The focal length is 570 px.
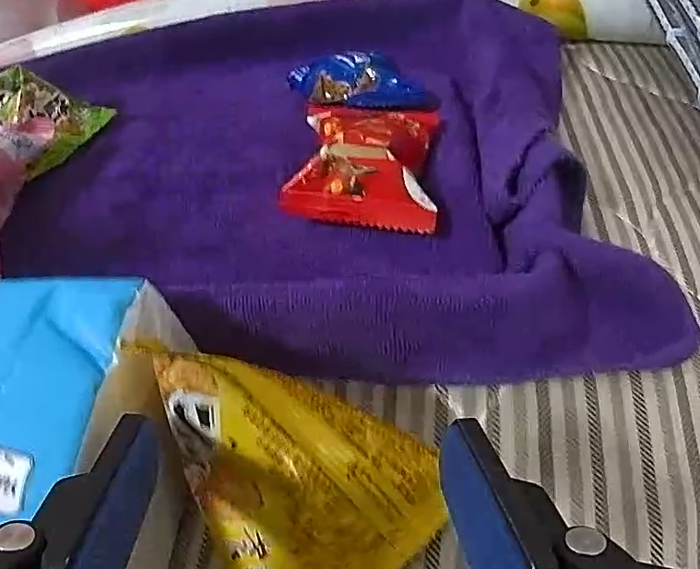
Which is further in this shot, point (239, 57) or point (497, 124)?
point (239, 57)

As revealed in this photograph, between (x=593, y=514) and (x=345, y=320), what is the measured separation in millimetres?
89

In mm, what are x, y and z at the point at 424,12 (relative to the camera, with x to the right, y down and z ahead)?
(42, -143, 274)

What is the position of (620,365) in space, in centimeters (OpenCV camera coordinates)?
(8.5, 2.5, 16.2)

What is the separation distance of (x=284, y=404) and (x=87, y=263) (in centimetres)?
14.2

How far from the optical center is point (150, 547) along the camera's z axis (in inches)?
5.14

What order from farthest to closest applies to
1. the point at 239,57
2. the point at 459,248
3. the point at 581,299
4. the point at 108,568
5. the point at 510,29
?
the point at 239,57
the point at 510,29
the point at 459,248
the point at 581,299
the point at 108,568

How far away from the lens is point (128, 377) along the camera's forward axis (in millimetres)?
126

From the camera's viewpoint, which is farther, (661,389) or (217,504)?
(661,389)

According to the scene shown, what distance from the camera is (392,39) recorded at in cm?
28.1

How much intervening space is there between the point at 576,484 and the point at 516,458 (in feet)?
0.064

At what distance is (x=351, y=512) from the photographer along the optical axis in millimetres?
123

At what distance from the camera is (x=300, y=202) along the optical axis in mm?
203

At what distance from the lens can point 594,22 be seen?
0.276 metres

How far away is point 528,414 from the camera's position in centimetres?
16.0

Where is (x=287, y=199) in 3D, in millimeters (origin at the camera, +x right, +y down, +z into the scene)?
(-22, -31, 203)

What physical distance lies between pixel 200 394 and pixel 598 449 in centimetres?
11.3

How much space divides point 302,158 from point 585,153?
0.414ft

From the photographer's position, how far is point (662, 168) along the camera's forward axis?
222mm

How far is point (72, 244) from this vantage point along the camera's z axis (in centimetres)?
23.0

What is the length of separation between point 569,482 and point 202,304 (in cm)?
11.6

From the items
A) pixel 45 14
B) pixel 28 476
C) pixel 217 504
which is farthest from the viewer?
pixel 45 14

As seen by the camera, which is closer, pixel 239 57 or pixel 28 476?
pixel 28 476
